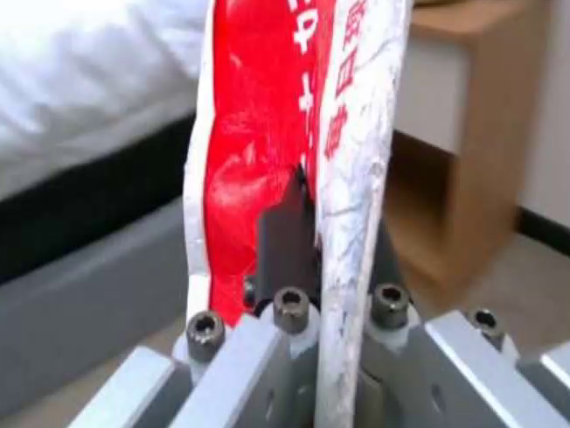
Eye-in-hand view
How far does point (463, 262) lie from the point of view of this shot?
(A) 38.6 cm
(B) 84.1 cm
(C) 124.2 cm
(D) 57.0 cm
B

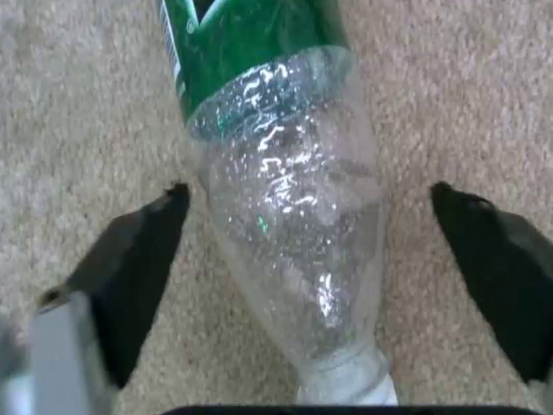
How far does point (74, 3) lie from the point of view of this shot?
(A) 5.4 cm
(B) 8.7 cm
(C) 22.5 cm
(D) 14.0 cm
D

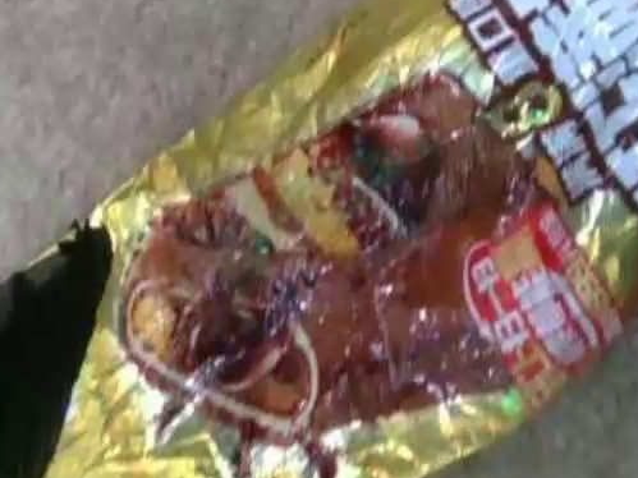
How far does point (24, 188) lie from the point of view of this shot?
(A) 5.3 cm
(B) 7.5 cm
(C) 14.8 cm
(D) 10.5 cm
C

